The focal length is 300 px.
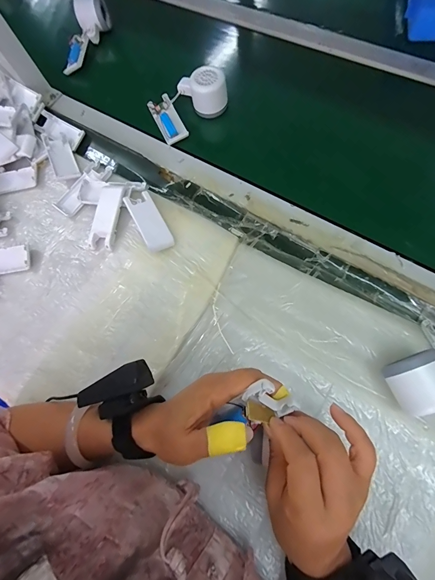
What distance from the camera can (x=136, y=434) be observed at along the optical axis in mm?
280

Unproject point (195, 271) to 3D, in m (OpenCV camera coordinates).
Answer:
(-0.030, -0.025, 0.420)

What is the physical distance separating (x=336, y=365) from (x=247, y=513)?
0.192 m

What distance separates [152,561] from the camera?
229 mm

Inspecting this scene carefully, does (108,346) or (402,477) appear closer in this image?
(402,477)

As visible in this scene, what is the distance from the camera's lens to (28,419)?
1.094 feet

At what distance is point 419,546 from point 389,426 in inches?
4.24

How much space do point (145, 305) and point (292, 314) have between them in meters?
0.196

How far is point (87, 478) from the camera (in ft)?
0.854

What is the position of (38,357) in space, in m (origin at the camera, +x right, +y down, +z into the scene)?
(-0.240, 0.091, 0.407)

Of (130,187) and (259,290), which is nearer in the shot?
(259,290)

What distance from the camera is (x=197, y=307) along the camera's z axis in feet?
1.329

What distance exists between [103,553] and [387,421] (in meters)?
0.300

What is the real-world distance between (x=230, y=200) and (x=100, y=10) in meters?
0.516

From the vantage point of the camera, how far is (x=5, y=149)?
0.499m

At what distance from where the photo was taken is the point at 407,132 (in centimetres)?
53.2

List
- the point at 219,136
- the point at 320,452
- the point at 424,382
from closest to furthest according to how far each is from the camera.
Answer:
the point at 320,452 < the point at 424,382 < the point at 219,136

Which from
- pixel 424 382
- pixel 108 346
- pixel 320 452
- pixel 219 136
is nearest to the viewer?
pixel 320 452

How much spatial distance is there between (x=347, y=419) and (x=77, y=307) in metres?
0.357

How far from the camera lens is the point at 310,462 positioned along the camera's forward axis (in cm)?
21.7

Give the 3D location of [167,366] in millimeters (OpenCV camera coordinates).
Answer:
(-63, 96, 385)

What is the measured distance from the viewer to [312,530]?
206 millimetres

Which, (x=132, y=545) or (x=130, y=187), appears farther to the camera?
(x=130, y=187)
